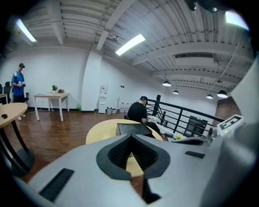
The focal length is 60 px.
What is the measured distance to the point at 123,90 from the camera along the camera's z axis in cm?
319.0

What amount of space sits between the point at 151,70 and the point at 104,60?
118.66 inches

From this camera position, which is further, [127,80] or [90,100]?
[127,80]

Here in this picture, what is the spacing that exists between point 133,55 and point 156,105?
8.897 feet

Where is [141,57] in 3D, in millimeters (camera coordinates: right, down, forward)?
(522, -2159, 2411)

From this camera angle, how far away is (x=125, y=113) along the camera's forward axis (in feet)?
10.225

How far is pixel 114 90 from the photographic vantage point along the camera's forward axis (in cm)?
291.8

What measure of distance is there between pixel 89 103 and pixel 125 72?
2271 millimetres

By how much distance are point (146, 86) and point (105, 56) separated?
3076 millimetres

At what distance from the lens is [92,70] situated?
6.493ft

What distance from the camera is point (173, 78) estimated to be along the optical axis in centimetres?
395.0

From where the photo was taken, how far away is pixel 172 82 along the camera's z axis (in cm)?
432.1

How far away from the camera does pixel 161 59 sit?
227.2 cm

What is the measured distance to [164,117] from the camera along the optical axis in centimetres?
466.5

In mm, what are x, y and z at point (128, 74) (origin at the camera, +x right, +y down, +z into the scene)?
(-112, -1645, 3110)

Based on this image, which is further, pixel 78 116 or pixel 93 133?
pixel 78 116

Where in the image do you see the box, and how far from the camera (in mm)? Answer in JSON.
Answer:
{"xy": [131, 128], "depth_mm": 432}

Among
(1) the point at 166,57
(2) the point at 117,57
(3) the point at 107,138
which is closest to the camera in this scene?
(3) the point at 107,138
